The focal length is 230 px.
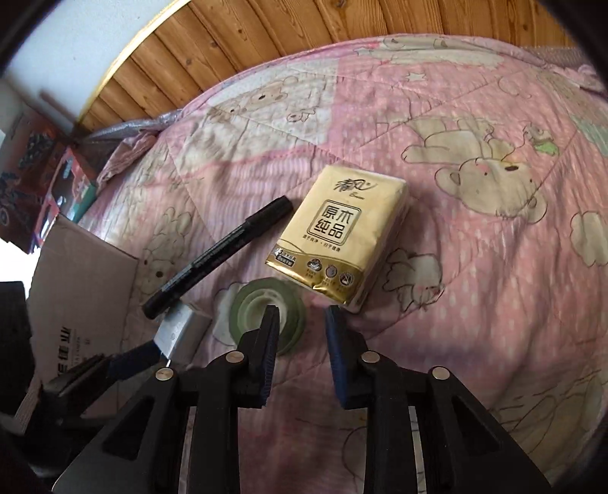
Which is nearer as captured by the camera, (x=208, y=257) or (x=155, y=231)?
(x=208, y=257)

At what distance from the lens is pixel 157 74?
1.020ft

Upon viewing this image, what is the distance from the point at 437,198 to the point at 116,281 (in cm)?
30.4

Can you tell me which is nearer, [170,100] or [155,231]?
[155,231]

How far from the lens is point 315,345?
0.395 feet

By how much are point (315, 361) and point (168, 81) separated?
0.549 meters

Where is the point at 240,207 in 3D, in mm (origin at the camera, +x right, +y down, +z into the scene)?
(-50, -37, 188)

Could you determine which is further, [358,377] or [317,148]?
[317,148]

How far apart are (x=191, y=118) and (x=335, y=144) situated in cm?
34.4

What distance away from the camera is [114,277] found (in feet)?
0.640

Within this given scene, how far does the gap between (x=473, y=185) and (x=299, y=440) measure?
0.186m

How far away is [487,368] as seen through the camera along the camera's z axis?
3.06 inches

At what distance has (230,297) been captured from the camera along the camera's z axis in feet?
0.507

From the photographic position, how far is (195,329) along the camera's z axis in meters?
0.147

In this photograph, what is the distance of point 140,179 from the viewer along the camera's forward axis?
1.130 ft

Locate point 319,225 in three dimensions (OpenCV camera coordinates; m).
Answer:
(0.010, -0.014, 0.122)

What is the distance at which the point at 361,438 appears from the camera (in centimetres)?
8.9

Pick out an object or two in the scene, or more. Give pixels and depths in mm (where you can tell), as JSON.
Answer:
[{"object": "gold tissue pack", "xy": [335, 236], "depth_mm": 115}, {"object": "wood-panelled wall", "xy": [266, 38]}, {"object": "quilt", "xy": [474, 266], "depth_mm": 101}, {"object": "green tape roll", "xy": [239, 311], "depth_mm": 144}, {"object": "cardboard box", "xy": [80, 288]}]
